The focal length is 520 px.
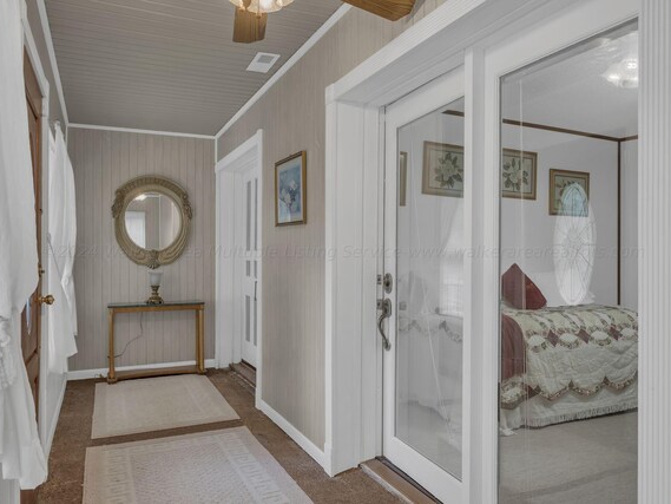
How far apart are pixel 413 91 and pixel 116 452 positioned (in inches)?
108

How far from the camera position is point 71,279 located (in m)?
4.28

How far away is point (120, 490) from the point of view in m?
2.68

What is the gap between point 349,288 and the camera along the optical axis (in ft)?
9.36

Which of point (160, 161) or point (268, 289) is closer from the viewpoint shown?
point (268, 289)

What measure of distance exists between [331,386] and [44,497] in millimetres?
1517

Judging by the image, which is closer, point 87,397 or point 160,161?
point 87,397

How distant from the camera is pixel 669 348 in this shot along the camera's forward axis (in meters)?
1.23

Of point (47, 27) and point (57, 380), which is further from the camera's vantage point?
point (57, 380)

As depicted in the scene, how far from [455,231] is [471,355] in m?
0.58

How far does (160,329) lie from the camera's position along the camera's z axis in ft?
18.1

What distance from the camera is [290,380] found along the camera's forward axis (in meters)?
3.52

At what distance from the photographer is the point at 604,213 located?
62.8 inches

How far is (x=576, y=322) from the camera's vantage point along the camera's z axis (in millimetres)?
1731

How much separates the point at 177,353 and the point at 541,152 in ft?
15.3

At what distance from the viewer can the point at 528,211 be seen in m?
1.89

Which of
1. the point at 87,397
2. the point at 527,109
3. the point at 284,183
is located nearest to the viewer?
the point at 527,109

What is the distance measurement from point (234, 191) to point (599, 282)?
4.53 m

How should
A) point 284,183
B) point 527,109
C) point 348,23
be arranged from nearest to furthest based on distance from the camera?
point 527,109 < point 348,23 < point 284,183

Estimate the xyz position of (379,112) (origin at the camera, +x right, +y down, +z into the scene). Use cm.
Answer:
(25, -78, 292)

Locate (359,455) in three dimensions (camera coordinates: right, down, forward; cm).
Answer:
(13, 114, 291)

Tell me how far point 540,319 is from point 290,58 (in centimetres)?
244

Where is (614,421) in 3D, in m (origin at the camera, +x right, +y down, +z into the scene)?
(0.84, 0.51, 1.55)
